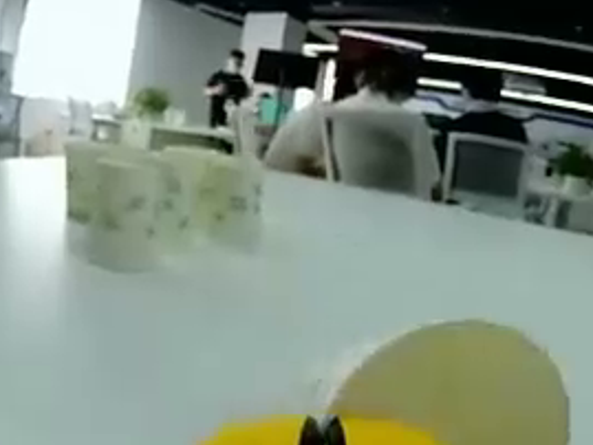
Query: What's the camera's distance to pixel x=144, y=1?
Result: I'd estimate 5450 millimetres.
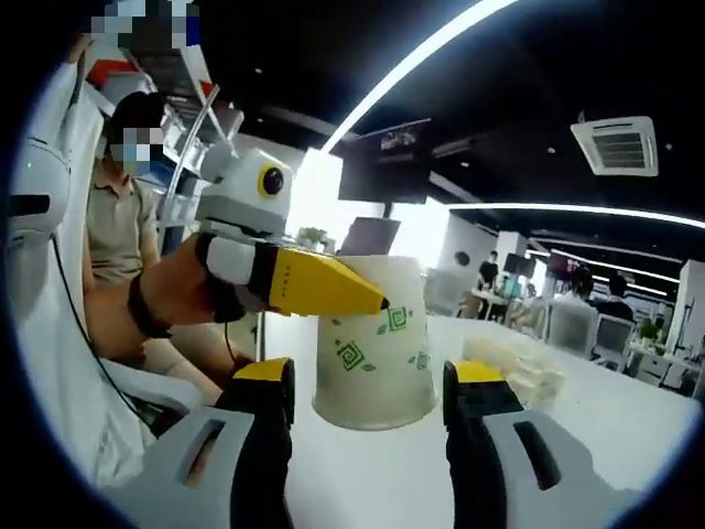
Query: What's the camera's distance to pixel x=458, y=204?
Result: I'd estimate 5525 millimetres.
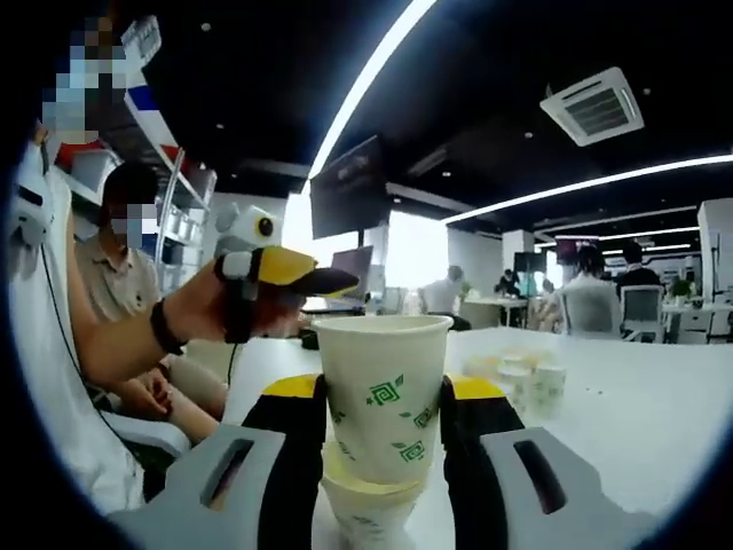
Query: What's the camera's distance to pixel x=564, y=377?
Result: I'd estimate 270 millimetres.
